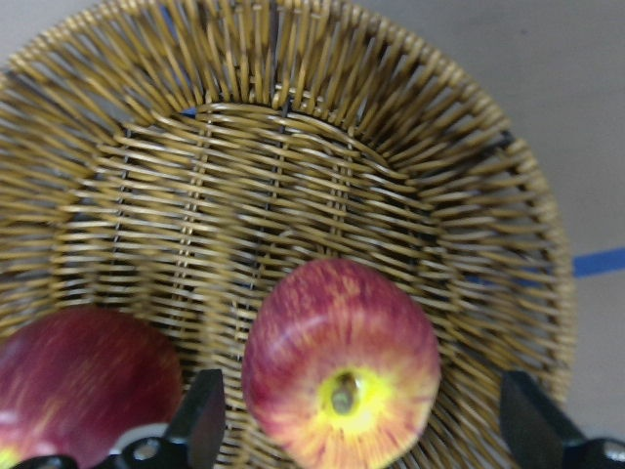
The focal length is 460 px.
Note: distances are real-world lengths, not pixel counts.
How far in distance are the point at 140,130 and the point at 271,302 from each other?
104mm

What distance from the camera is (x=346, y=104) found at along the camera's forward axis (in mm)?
196

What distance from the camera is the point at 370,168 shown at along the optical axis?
0.211 meters

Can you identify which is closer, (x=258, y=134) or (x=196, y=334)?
(x=258, y=134)

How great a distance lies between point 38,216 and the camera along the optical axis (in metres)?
0.210

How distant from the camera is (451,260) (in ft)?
0.700

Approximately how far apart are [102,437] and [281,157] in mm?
133

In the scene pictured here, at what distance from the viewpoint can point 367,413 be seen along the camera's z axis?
0.167 meters

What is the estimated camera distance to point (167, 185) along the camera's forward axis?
218 millimetres

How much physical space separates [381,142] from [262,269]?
83mm

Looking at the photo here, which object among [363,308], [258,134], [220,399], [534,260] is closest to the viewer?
[220,399]

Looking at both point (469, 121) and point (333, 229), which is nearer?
point (469, 121)

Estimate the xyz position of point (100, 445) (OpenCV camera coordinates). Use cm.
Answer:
(-7.7, 7.4, 15.9)

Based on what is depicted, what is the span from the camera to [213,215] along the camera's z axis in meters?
0.222

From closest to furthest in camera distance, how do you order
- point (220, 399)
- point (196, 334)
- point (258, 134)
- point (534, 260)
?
point (220, 399), point (534, 260), point (258, 134), point (196, 334)

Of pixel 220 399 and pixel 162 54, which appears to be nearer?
pixel 220 399

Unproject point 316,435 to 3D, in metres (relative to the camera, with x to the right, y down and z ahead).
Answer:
(-0.002, 0.074, 0.167)

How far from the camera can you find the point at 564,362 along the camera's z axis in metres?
0.181

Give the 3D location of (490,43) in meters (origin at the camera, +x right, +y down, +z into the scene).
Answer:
(0.074, -0.084, 0.200)

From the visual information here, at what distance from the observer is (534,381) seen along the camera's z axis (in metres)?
0.127

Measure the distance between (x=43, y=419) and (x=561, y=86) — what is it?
0.245 m

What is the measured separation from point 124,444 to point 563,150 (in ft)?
0.676

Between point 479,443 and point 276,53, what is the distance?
19.4 cm
